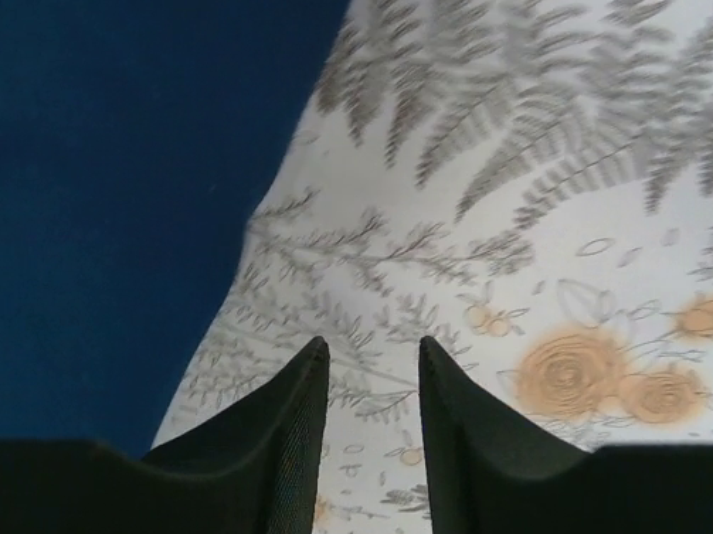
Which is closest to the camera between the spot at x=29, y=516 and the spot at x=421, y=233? Looks like the spot at x=29, y=516.
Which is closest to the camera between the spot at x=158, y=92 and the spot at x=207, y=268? Looks like the spot at x=158, y=92.
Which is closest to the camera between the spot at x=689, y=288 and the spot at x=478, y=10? Looks like the spot at x=478, y=10.
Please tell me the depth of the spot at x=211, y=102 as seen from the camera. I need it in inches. Approximately 7.1 inches.
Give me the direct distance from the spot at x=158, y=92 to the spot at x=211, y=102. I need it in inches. That's roughly 0.7 inches.
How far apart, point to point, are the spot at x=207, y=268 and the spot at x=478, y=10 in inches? About 5.0 inches.
